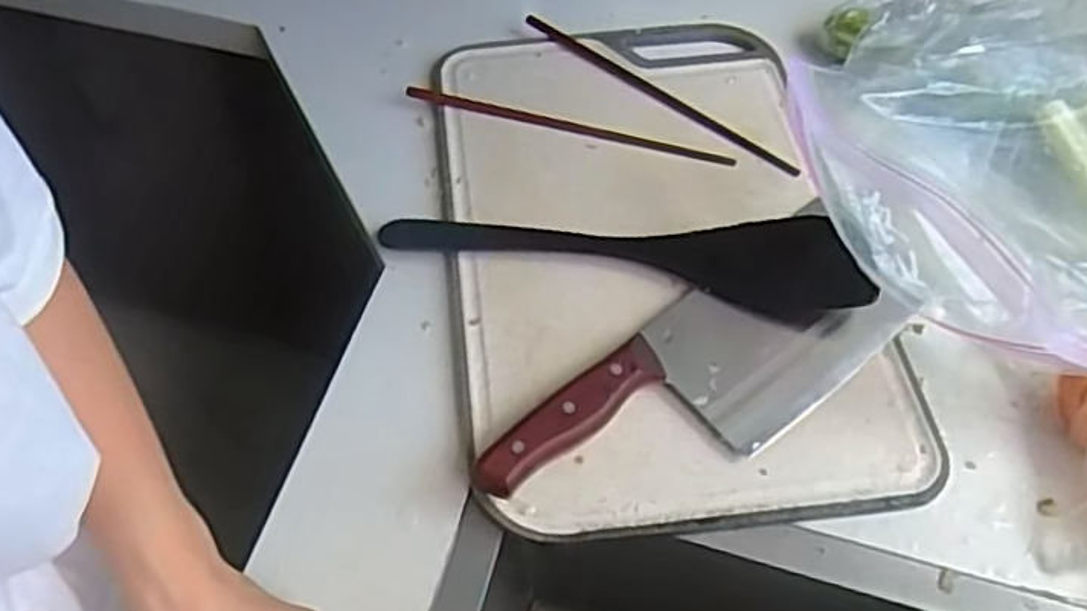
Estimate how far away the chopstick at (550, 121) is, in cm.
64.0
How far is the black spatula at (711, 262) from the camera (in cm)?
55.1
